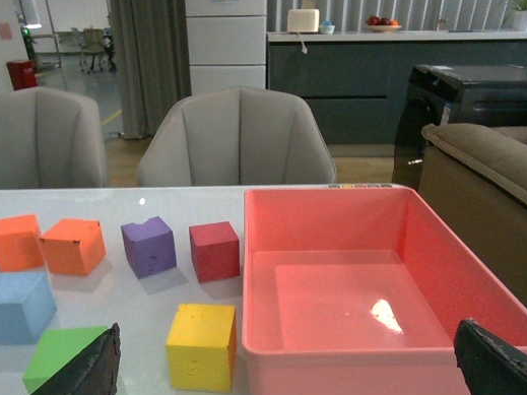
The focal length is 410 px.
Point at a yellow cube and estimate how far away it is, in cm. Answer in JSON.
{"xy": [200, 345], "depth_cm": 37.8}
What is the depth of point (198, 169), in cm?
107.7
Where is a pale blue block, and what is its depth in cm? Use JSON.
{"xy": [15, 309], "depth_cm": 44.1}
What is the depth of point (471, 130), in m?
1.486
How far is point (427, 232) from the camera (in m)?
0.527
